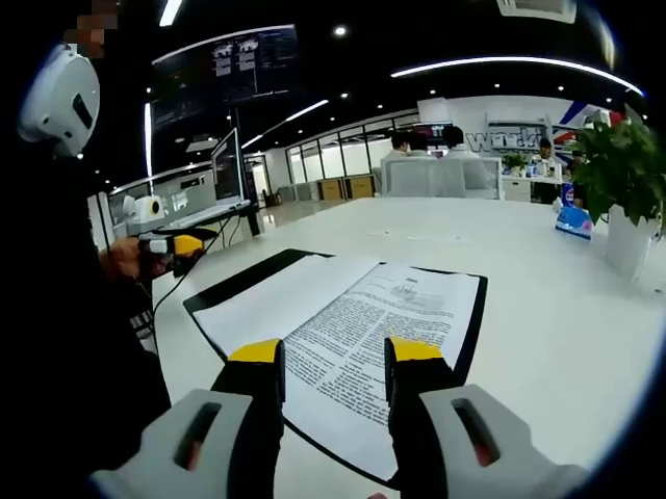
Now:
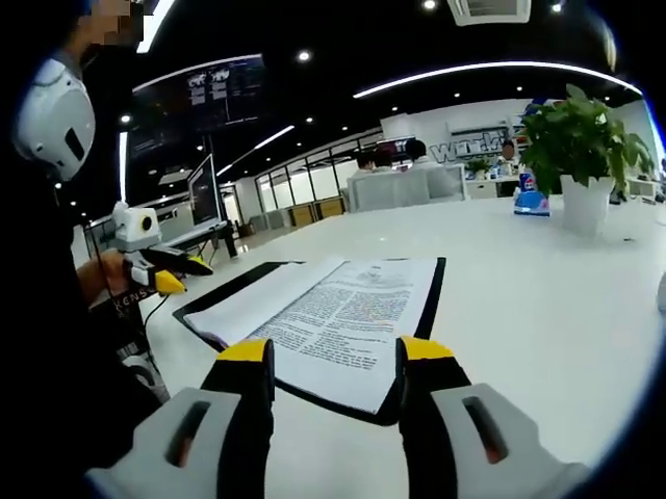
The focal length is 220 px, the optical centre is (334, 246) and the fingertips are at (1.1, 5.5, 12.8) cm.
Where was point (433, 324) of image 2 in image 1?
[470, 367]
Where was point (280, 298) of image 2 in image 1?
[299, 308]
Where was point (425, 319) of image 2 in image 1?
[462, 360]
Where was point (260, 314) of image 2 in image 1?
[276, 325]
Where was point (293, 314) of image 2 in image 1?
[313, 334]
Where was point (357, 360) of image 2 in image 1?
[380, 413]
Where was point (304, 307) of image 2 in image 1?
[326, 325]
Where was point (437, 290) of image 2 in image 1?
[477, 324]
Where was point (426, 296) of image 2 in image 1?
[465, 332]
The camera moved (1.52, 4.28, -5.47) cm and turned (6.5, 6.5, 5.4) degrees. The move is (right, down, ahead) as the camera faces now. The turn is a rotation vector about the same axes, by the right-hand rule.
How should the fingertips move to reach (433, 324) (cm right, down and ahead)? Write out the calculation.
Match in image 1: (470, 367)
Lens distortion: too large to triangulate
Depth ≈ 20.3 cm
Right of the camera ≈ 10.4 cm
Down from the camera ≈ 8.2 cm
Offset = (right, down, depth) - fingertips = (10.4, 8.2, 20.3) - (1.1, 5.5, 12.8) = (9.3, 2.7, 7.5) cm
Is that point where the fingertips would close? no
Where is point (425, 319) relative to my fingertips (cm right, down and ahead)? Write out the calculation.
Match in image 1: (462, 360)
Lens distortion: too large to triangulate
Depth ≈ 21.6 cm
Right of the camera ≈ 9.9 cm
Down from the camera ≈ 8.0 cm
Offset = (right, down, depth) - fingertips = (9.9, 8.0, 21.6) - (1.1, 5.5, 12.8) = (8.8, 2.5, 8.8) cm
Is that point where the fingertips would close? no
